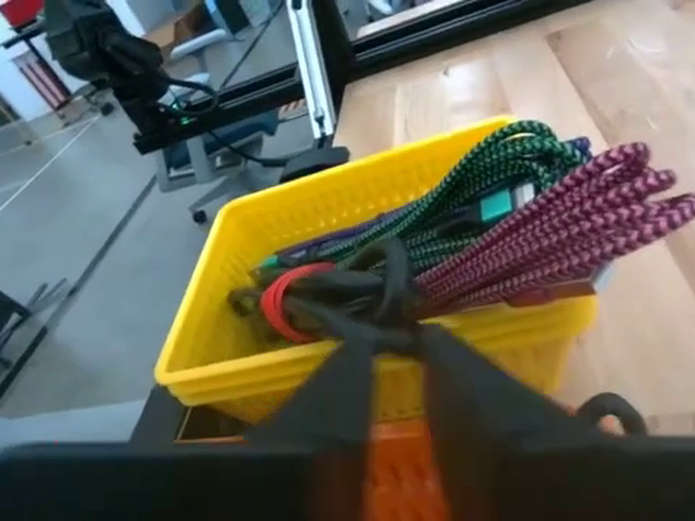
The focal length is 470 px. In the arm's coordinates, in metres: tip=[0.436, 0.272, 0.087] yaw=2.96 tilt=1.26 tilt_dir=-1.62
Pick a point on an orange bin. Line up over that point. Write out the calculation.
Orange bin: pixel (391, 449)
Going straight down, the gripper lands at: (484, 506)
Gap right in the picture ≈ -0.013 m
Gap up in the picture ≈ -0.009 m (measured parallel to the ground, though from here the point appears above the landing spot)
Picture right, in the arm's axes = (cos(yaw), sin(yaw)) = (cos(2.96), sin(2.96)) = (-0.984, 0.181)
Picture up, in the arm's axes = (-sin(yaw), cos(yaw)) = (-0.181, -0.984)
Move = gap right * picture right + gap up * picture up = -0.013 * (-0.984, 0.181) + (-0.009) * (-0.181, -0.984) = (0.014, 0.007) m
Goal = tip + move = (0.436, 0.272) + (0.014, 0.007) = (0.450, 0.279) m
Distance to move = sqrt(0.014^2 + 0.007^2) = 0.016 m
Lined up already (within 0.02 m)? 0.016 < 0.02, so yes
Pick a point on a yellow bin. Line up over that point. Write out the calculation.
Yellow bin: pixel (330, 196)
Going straight down, the gripper lands at: (484, 506)
Gap right in the picture ≈ -0.034 m
Gap up in the picture ≈ 0.124 m
Picture right, in the arm's axes = (cos(yaw), sin(yaw)) = (cos(2.96), sin(2.96)) = (-0.984, 0.181)
Picture up, in the arm's axes = (-sin(yaw), cos(yaw)) = (-0.181, -0.984)
Move = gap right * picture right + gap up * picture up = -0.034 * (-0.984, 0.181) + 0.124 * (-0.181, -0.984) = (0.011, -0.128) m
Goal = tip + move = (0.436, 0.272) + (0.011, -0.128) = (0.447, 0.144) m
Distance to move = sqrt(0.011^2 + (-0.128)^2) = 0.128 m
Lined up already (within 0.02 m)? 0.128 >= 0.02, so no
